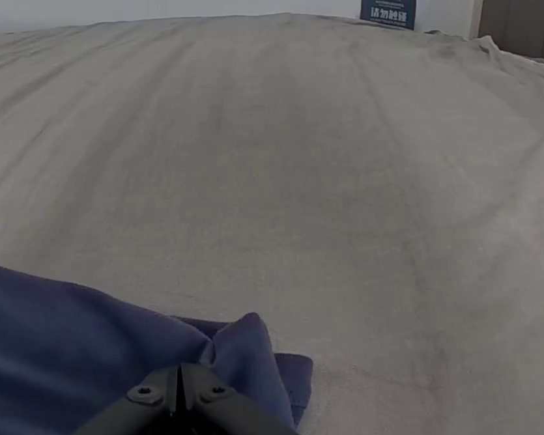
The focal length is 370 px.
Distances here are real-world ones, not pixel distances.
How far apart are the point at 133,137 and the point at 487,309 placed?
262 mm

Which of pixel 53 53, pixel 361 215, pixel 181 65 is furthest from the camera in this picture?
pixel 53 53

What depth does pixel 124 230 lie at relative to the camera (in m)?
0.186

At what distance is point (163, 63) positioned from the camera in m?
0.434

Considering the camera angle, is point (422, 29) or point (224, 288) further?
point (422, 29)

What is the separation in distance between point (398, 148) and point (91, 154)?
0.780ft

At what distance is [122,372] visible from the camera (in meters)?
0.123

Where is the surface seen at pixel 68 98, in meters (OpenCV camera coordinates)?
(-0.203, -0.124, 0.324)

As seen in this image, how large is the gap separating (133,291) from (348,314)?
0.098 meters

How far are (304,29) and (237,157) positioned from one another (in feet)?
1.925

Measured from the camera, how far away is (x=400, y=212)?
225mm

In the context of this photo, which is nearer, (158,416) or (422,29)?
(158,416)

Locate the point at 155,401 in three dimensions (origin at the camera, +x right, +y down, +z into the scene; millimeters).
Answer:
(-26, 45, 80)

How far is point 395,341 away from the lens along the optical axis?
0.501 feet

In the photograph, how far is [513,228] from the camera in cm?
22.4

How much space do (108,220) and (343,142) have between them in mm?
186

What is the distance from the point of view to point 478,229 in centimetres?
22.0

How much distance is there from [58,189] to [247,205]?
4.76 inches

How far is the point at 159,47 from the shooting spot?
50.6 cm

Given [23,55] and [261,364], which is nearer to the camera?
[261,364]

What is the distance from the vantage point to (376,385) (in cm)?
13.6

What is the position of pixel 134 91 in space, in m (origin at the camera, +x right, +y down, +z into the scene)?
(-0.137, -0.130, 0.345)

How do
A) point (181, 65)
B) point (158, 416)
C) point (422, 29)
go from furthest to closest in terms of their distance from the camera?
point (422, 29) → point (181, 65) → point (158, 416)
